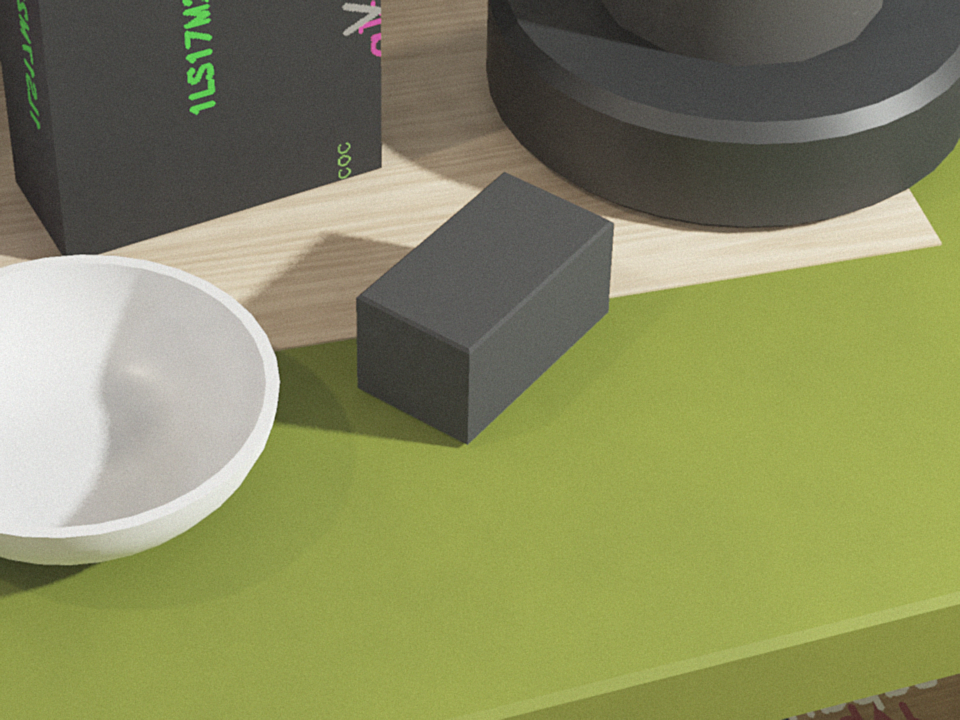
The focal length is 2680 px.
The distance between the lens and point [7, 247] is 69 centimetres.
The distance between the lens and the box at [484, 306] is 63 centimetres.
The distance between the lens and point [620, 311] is 68 centimetres.
